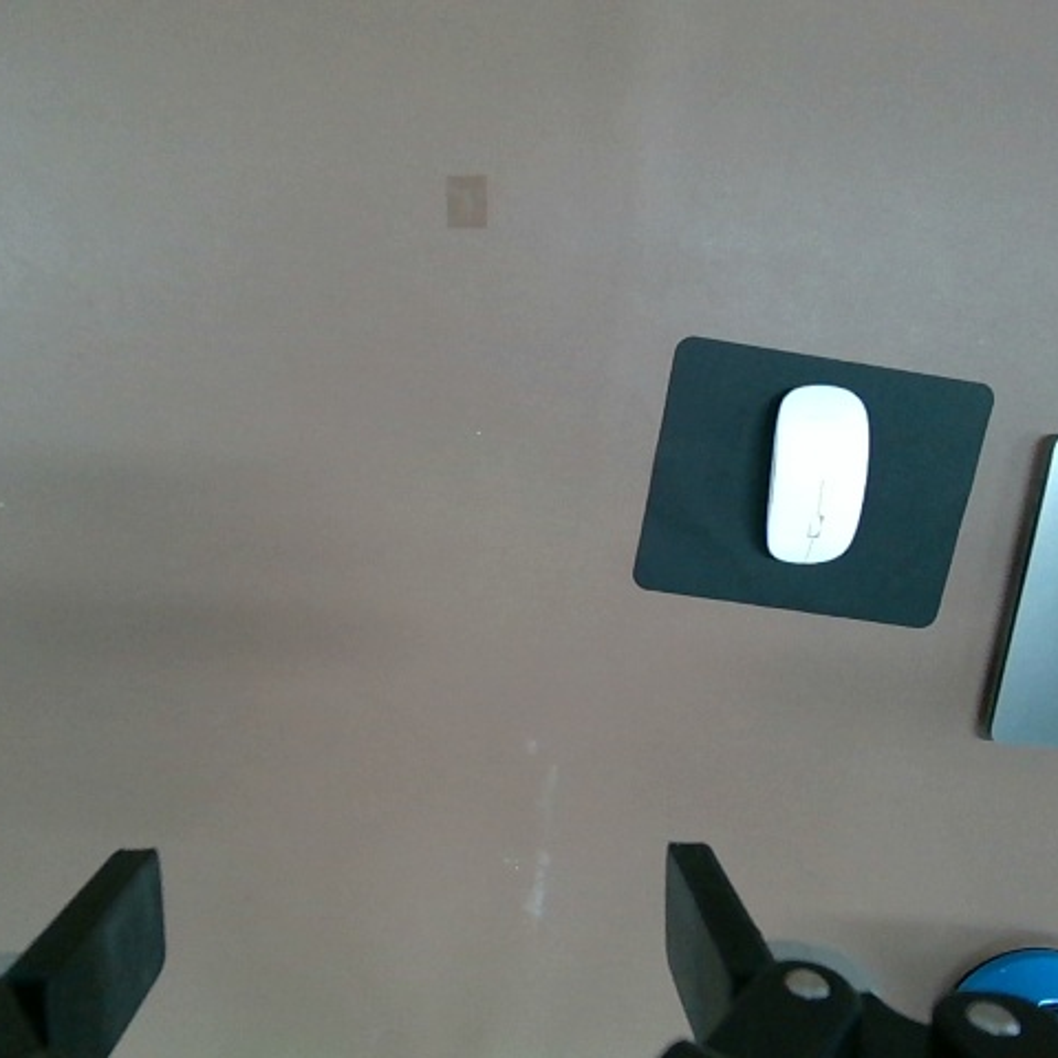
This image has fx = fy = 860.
Q1. What width must the gripper clear to close on the mouse? (Unit: inches)
A1. About 2.4 inches.

Q2. How far does the mouse lie from the point of view of this shot? (Unit: inches)
A2. About 20.6 inches.

Q3. How long is the mouse in reality? (Unit: inches)
A3. About 4.3 inches.

